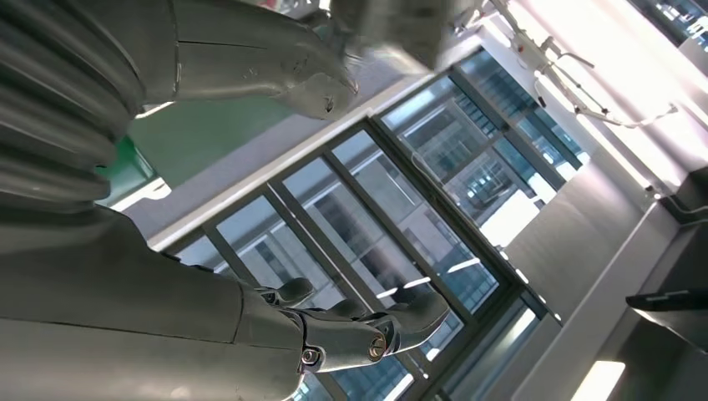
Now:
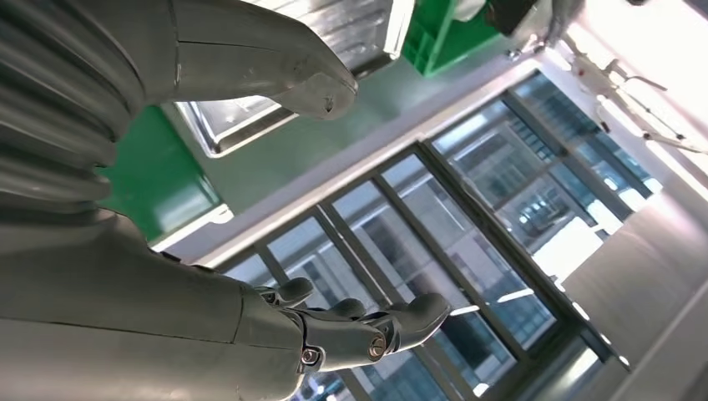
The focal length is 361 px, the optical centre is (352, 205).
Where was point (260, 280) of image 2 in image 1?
[212, 263]
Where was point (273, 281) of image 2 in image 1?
[224, 264]
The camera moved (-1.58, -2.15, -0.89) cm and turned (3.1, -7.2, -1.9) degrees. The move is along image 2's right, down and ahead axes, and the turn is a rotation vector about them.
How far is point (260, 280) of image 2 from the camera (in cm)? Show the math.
Same point in image 1: (212, 263)
Lens distortion: small
Corrected for the turn = (212, 263) rotated by (-3.1, 7.2, 1.9) degrees = (259, 277)
Shift in y = 277 - 280 = -3 px, too small to triangulate
Depth ≈ 221.4 cm
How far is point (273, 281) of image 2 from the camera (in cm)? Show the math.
Same point in image 1: (224, 264)
Lens distortion: small
Corrected for the turn = (224, 264) rotated by (-3.1, 7.2, 1.9) degrees = (270, 278)
Shift in x = 270 - 273 = -3 px, too small to triangulate
Depth ≈ 222.1 cm
